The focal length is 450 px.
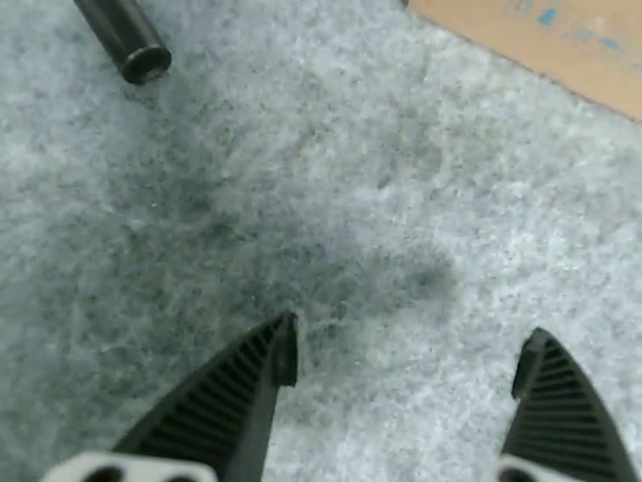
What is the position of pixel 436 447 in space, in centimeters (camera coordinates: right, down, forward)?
(3.3, 6.5, 14.3)

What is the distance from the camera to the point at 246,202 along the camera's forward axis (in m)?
0.150

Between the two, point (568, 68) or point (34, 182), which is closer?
point (34, 182)

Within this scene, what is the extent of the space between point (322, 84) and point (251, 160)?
0.038 meters

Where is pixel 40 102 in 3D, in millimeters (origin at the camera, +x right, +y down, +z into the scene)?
(-97, -46, 151)

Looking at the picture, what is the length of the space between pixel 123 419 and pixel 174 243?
5.4 cm

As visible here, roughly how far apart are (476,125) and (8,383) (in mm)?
173

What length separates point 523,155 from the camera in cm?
16.4

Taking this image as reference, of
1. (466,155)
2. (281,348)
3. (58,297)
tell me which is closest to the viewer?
(281,348)

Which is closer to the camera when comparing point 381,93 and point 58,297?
point 58,297

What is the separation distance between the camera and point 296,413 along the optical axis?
13.8 cm

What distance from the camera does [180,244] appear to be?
0.475ft

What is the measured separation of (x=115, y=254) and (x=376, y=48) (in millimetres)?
115

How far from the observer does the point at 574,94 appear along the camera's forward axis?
17.2 cm

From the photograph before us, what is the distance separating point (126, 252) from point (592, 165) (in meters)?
0.164

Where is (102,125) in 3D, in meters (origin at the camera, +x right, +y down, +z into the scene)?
(-0.076, -0.039, 0.151)

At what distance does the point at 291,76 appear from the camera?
16.1 centimetres

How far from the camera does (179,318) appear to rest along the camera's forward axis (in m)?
0.140

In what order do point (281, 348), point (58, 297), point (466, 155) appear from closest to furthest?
point (281, 348)
point (58, 297)
point (466, 155)

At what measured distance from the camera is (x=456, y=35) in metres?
0.172

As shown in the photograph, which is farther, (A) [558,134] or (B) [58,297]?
(A) [558,134]

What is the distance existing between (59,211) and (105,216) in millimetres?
14

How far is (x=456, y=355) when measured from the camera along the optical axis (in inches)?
5.82
